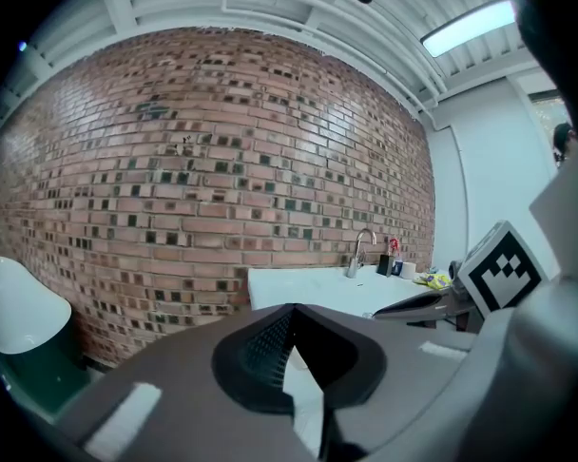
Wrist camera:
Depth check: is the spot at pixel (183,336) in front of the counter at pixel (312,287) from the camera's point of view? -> Yep
